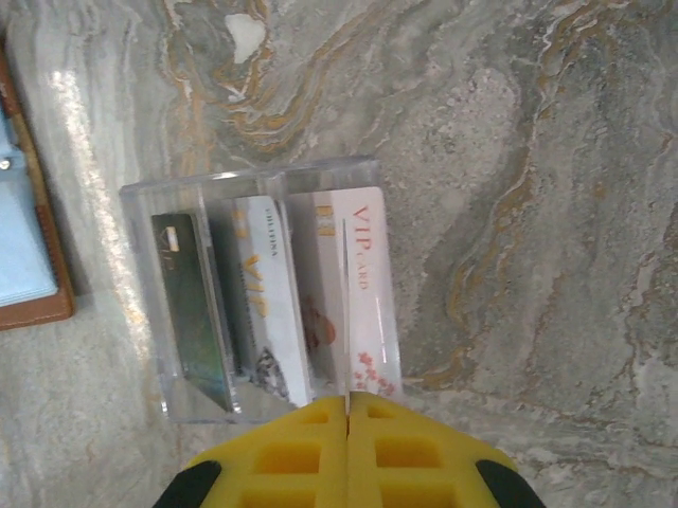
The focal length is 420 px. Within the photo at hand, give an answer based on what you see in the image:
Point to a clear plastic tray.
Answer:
[218, 307]

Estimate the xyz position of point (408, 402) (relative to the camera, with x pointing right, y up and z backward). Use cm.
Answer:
(3.7, -8.1, -22.6)

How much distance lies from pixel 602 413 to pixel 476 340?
0.281 feet

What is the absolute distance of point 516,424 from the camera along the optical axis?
0.752 ft

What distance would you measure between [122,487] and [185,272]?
0.152m

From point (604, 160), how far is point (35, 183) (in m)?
0.280

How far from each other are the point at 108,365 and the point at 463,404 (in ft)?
0.638

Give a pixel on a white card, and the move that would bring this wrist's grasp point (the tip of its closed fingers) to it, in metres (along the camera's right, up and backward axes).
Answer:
(266, 350), offset (-0.032, -0.005, -0.081)

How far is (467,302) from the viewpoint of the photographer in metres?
0.216

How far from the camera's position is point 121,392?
0.225 m

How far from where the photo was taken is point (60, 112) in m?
0.198

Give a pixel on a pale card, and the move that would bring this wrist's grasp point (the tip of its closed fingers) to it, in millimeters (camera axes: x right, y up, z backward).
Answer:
(366, 287), offset (8, 23, -59)

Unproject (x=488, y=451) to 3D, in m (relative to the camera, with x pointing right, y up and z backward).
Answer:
(0.023, -0.031, -0.065)

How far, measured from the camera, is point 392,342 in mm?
155

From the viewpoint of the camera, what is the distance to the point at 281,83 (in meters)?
0.196

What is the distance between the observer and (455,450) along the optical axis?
6.5cm

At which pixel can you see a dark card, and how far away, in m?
(196, 307), 0.176 m

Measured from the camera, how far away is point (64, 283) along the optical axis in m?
0.205

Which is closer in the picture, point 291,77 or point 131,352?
point 291,77
